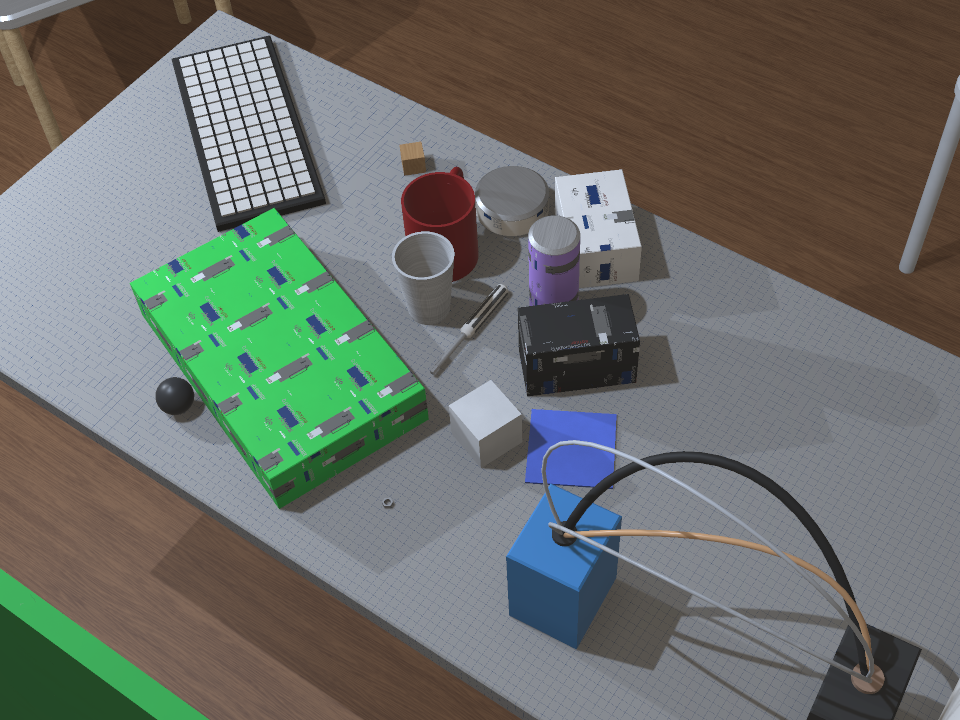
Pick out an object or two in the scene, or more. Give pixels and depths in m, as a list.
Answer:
- ball (174, 396): 1.397 m
- mug (444, 207): 1.529 m

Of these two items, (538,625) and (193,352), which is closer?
(538,625)

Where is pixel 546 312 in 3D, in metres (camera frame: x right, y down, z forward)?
(0.068, -0.049, 1.390)

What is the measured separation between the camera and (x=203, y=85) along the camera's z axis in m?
1.695

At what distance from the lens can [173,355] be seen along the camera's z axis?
145.1 cm

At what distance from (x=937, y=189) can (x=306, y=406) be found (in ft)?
4.609

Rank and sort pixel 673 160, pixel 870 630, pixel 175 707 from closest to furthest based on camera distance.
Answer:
pixel 175 707
pixel 870 630
pixel 673 160

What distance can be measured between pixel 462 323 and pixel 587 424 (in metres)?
0.189

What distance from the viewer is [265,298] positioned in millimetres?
1439

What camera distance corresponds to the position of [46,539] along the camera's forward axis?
2.255 m

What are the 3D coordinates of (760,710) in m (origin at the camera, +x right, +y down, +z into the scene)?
(0.252, 0.314, 1.215)

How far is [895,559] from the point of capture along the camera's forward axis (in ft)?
4.253

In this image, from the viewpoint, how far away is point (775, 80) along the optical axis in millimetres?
2821

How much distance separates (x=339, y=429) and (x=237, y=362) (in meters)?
0.139

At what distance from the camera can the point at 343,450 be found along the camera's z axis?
53.21 inches

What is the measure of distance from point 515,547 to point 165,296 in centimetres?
50.8

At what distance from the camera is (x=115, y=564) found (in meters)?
2.222

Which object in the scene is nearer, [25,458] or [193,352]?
[193,352]
